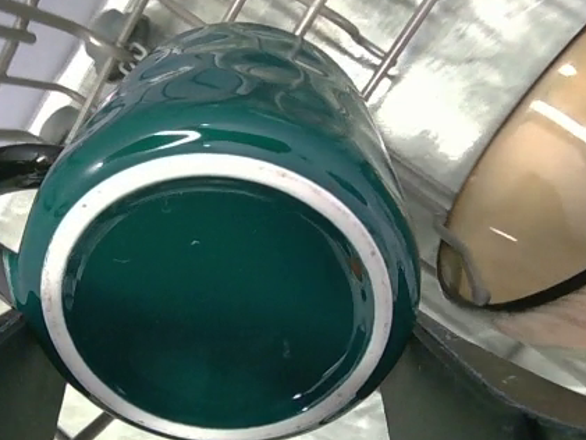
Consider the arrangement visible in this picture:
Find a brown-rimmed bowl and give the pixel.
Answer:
(557, 194)

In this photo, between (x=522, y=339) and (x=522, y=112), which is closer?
(x=522, y=339)

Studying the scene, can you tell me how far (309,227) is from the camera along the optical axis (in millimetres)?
96

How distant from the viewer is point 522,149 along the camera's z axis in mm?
206

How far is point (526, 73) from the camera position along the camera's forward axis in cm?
24.0

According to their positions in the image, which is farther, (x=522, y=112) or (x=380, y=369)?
(x=522, y=112)

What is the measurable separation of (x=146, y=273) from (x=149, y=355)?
1.9 cm

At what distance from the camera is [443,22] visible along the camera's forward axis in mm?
244

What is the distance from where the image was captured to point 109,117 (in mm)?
98

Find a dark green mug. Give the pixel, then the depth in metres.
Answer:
(223,277), 0.101 metres

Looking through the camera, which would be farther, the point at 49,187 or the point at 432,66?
the point at 432,66

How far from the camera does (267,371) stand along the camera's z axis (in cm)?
11.0

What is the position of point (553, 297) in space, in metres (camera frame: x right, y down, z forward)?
(0.055, 0.016, 0.119)

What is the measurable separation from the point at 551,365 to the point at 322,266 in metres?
0.20

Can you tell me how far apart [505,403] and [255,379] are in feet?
0.17

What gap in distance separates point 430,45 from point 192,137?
0.19m

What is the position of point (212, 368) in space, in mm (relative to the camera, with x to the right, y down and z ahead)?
(-17, 30, 110)

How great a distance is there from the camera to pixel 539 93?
20.9cm

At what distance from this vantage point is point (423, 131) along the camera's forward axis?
251mm
